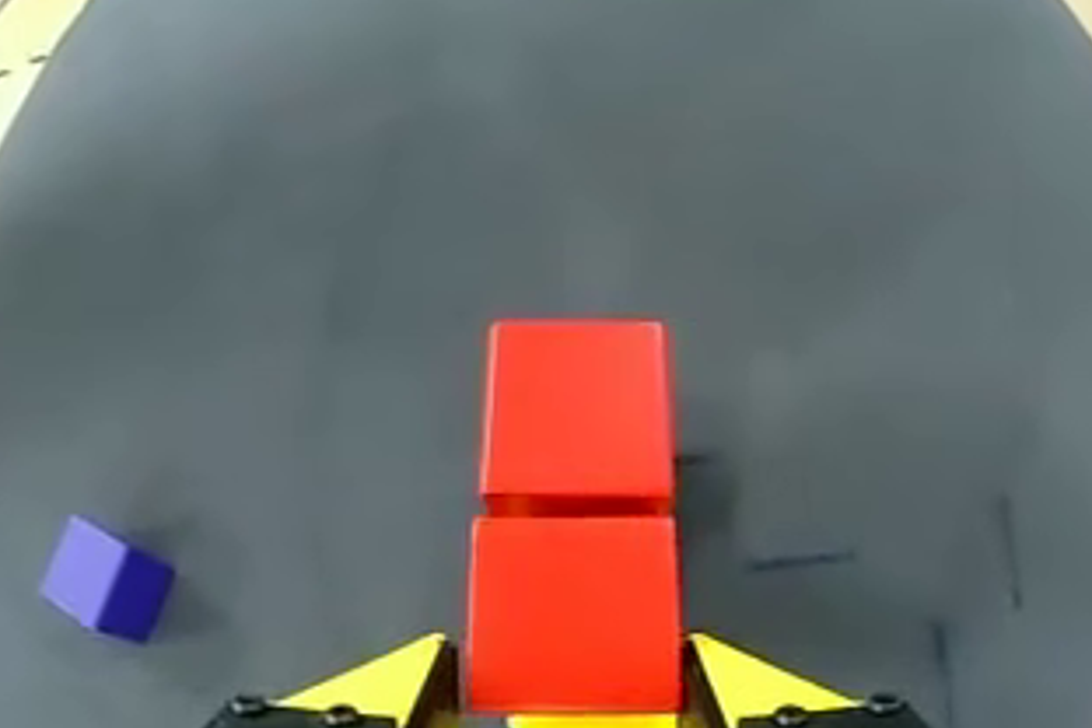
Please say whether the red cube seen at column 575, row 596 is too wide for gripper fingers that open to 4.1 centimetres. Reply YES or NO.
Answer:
NO.
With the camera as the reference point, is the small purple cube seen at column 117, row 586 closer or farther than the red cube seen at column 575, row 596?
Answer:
Farther.
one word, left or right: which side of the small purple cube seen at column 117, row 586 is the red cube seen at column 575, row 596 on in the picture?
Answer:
Right.
